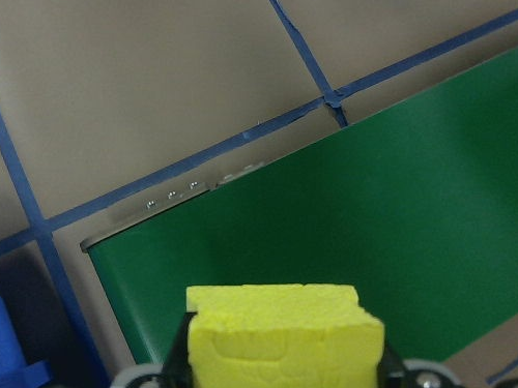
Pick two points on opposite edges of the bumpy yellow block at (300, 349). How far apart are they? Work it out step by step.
Physical size ≈ 4.9 cm
Edges: (189, 349), (382, 349)
Size in pixels = 382 − 189 = 193 px
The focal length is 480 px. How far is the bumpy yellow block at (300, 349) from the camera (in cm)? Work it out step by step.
Depth = focal length × physical size ÷ size in pixels = 480 × 4.9 ÷ 193 = 12.2 cm
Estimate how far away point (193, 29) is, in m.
0.396
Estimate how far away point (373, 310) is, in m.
0.282
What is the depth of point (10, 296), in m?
0.329
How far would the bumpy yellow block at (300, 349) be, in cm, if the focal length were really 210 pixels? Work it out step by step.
Depth = focal length × physical size ÷ size in pixels = 210 × 4.9 ÷ 193 = 5.3 cm
